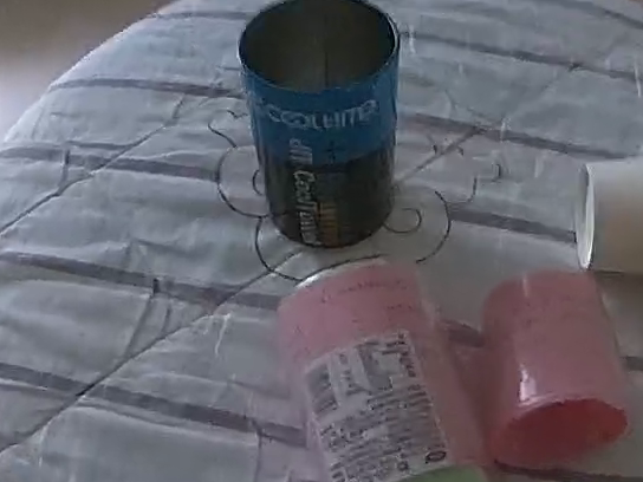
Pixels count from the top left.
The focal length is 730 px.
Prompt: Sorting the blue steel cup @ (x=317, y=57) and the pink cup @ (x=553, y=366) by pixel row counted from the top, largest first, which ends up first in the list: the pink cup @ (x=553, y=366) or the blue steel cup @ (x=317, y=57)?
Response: The pink cup

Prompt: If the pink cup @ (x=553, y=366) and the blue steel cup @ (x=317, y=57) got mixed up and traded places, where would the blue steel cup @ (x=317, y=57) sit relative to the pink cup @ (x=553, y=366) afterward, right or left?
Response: Right

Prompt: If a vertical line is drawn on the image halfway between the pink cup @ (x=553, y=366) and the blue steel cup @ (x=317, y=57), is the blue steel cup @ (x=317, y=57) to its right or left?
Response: Left

